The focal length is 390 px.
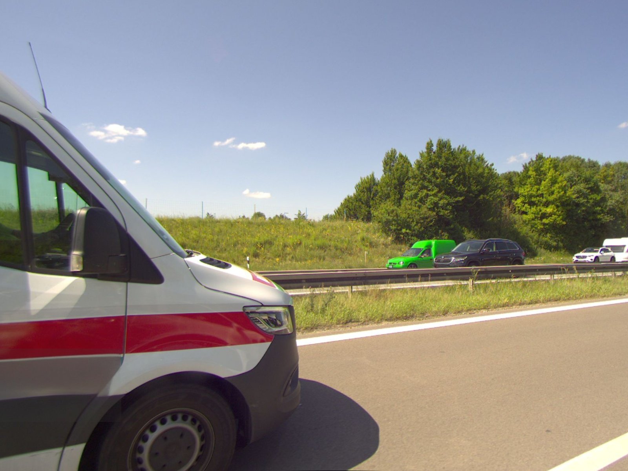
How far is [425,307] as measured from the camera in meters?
7.76

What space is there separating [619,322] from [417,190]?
118 feet

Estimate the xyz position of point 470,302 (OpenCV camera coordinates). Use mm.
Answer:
(3633, 1441, 8332)

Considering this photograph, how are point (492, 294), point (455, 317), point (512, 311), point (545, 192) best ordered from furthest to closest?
point (545, 192), point (492, 294), point (512, 311), point (455, 317)

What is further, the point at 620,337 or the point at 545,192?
the point at 545,192

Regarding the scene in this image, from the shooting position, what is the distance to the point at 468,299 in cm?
841

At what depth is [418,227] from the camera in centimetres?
3913

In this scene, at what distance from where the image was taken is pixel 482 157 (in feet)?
139

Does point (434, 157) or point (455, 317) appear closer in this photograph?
point (455, 317)

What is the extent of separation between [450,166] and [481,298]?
36.3m

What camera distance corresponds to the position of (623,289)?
11.2 metres

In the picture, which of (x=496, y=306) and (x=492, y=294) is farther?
(x=492, y=294)

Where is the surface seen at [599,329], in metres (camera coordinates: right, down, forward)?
(4.91, 1.51, 6.13)

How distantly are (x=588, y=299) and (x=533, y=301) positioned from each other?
1.62 m

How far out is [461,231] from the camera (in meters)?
41.0

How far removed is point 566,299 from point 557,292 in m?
0.58

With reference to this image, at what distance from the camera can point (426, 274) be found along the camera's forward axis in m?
9.29

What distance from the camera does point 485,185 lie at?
141 feet

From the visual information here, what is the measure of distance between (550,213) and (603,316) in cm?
4848

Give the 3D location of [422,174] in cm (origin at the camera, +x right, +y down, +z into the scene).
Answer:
(1478, -752, 4884)

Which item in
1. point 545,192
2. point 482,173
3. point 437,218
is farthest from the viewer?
point 545,192

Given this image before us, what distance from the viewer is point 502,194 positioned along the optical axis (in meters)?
53.1

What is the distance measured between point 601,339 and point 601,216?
58.4 meters
